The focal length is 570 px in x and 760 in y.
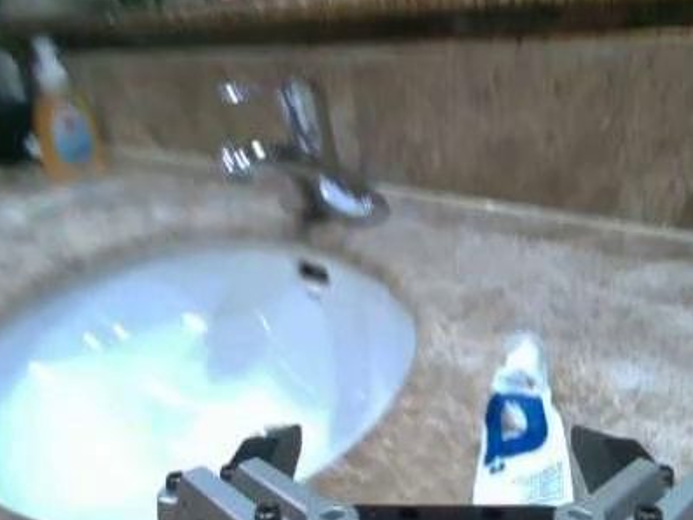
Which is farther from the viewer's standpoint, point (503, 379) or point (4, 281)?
point (4, 281)

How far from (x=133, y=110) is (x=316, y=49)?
1.471 feet

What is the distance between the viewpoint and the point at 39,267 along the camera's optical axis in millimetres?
674

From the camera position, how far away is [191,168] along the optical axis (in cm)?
89.2

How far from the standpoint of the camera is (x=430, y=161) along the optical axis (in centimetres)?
61.9

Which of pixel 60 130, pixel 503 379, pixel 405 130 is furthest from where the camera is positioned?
pixel 60 130

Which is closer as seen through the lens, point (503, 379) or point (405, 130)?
point (503, 379)

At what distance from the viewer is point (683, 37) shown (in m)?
0.427

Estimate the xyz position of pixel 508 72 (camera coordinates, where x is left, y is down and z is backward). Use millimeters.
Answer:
(-158, -136, -534)

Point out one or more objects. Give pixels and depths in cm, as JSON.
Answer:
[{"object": "box", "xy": [517, 430], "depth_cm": 29.0}]

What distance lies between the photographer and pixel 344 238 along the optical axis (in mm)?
597

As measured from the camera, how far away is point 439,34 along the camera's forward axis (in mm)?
574

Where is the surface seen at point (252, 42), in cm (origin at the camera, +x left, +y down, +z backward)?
(12.2, -21.6, -76.8)

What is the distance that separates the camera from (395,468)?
1.065ft

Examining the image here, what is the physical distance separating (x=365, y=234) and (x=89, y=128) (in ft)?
2.019

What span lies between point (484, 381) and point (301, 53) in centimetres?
45.0

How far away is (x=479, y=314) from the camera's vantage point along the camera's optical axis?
1.419 ft

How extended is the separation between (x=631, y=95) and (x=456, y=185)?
194mm
